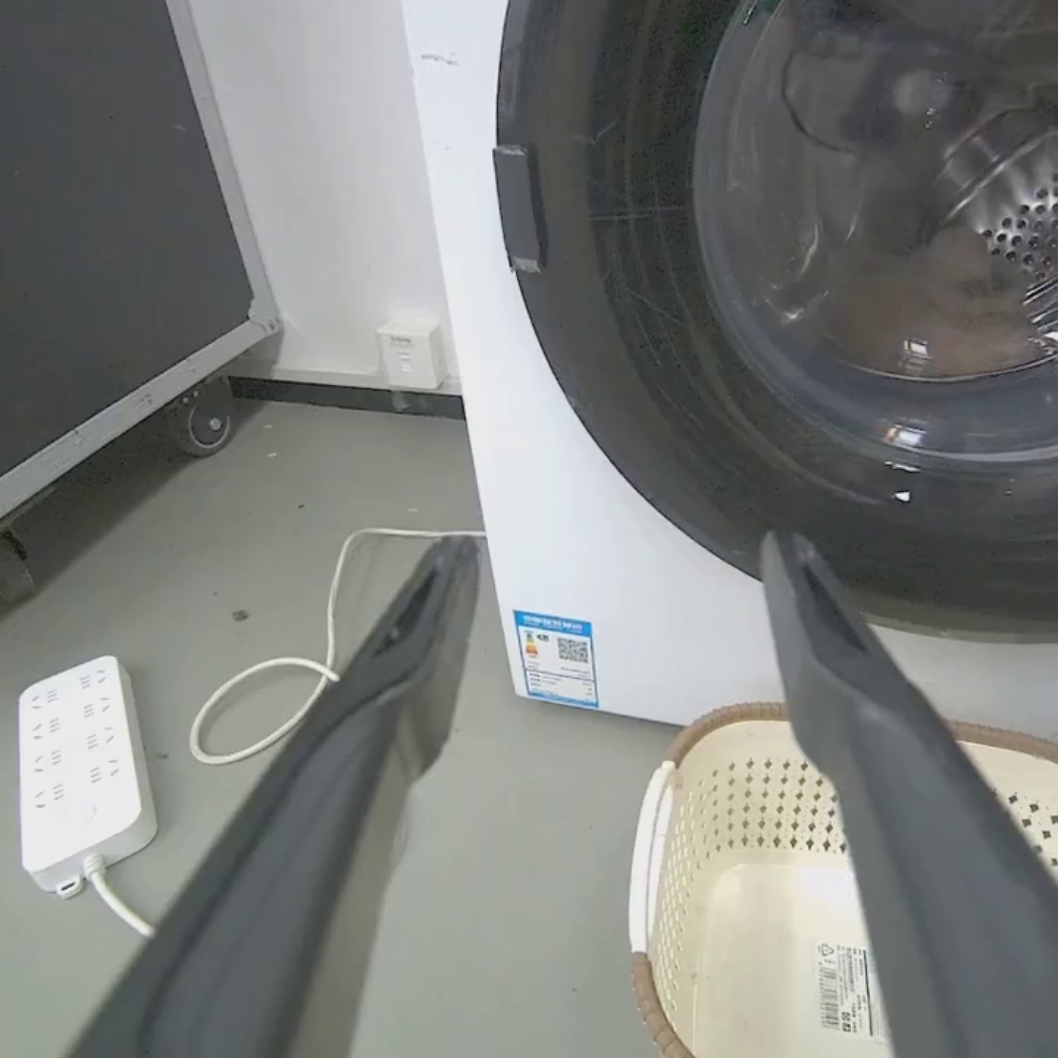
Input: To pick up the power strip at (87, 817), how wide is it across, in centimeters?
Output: 11.0 cm
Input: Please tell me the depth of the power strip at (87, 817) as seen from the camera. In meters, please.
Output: 0.589 m
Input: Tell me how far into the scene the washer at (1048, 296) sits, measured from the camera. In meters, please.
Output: 0.403 m
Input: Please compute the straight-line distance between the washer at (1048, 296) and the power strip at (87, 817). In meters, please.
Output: 0.816 m
